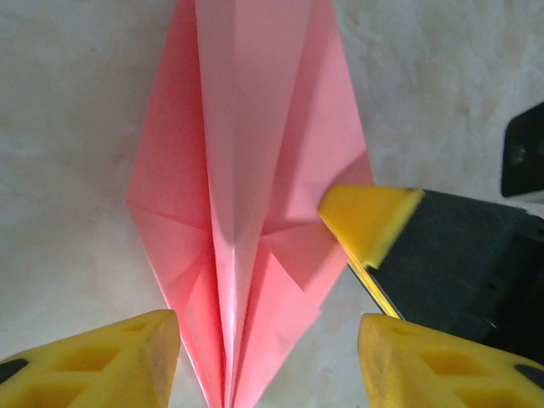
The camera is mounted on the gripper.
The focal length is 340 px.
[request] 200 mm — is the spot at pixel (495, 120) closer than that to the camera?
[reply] no
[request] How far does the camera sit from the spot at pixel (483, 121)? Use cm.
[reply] I'd estimate 30.2 cm.
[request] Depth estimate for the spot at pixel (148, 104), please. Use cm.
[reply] Looks like 12.7 cm.
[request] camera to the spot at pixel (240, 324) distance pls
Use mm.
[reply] I'd say 133 mm.
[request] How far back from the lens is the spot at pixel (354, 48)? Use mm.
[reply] Roughly 191 mm from the viewpoint.
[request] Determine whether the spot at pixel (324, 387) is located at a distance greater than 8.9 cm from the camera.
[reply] yes
